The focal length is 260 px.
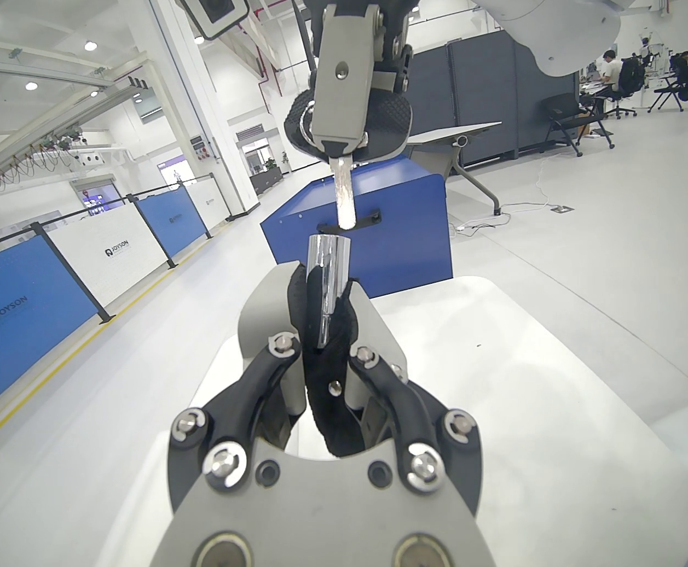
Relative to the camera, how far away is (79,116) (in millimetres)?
4683

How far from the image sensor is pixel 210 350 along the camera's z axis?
1.671 meters

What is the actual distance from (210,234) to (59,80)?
3.880 m

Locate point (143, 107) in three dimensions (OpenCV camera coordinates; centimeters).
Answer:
(-452.4, -400.2, 543.1)

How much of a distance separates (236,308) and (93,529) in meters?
1.497

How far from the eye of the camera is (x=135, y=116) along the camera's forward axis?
5516mm

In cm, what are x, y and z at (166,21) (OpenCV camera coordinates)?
(-311.9, -465.3, 411.3)

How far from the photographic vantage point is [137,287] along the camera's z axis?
10.892 ft

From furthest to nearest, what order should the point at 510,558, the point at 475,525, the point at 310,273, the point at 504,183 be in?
the point at 504,183
the point at 510,558
the point at 310,273
the point at 475,525

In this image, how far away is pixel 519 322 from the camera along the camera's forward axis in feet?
1.380

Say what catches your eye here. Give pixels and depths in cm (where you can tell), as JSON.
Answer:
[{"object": "lock", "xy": [326, 286], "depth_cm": 11.8}, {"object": "key", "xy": [344, 196]}]

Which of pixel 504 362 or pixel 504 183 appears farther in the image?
pixel 504 183

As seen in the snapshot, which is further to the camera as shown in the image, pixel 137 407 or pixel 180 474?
pixel 137 407

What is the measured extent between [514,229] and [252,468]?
2403mm

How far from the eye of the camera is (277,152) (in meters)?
7.297

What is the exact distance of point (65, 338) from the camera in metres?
2.260

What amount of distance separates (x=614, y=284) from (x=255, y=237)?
3907 mm

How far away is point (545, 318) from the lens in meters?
1.209
